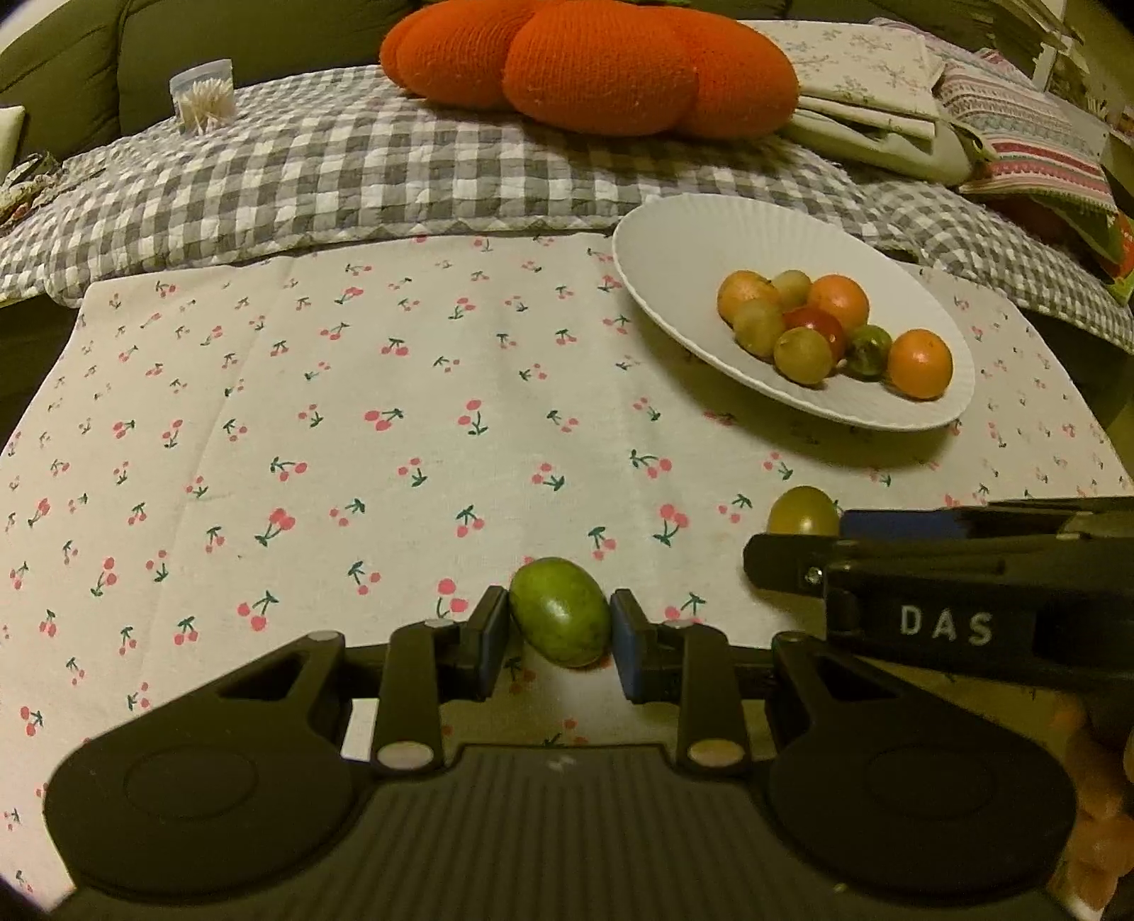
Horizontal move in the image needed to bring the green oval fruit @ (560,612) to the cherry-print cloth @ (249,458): left.
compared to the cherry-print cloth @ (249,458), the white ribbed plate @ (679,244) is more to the right in this shot.
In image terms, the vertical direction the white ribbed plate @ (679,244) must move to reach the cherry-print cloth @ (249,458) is down.
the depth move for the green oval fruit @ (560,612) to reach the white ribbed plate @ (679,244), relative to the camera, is farther
